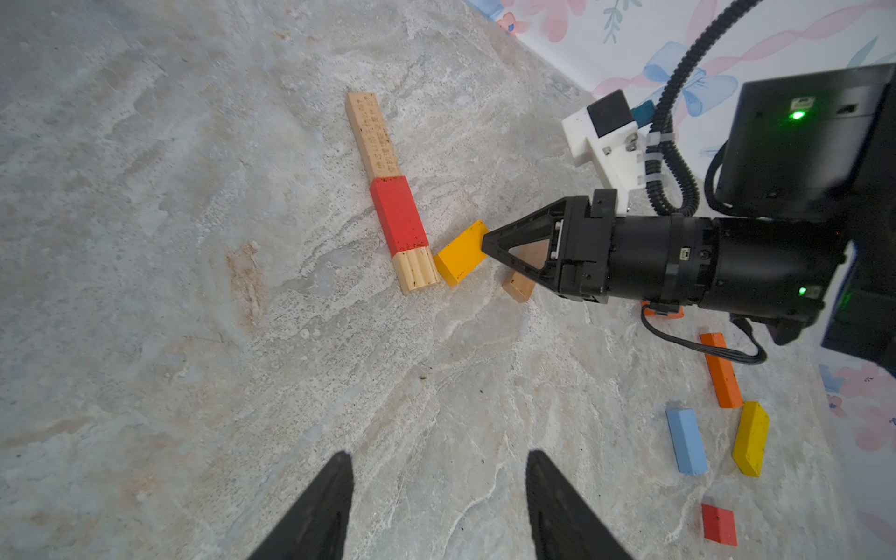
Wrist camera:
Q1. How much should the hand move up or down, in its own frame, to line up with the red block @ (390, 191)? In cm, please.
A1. up: 3.7

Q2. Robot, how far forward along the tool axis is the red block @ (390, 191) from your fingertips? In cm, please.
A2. 19.2

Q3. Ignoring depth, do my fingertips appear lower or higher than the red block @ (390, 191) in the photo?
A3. lower

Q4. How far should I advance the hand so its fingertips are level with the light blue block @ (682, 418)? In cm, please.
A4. 18.0

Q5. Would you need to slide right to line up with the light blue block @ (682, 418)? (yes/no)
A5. yes

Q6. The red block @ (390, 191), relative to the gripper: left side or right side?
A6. left

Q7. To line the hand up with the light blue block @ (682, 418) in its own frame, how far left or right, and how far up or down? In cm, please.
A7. right: 26.3, then down: 18.8

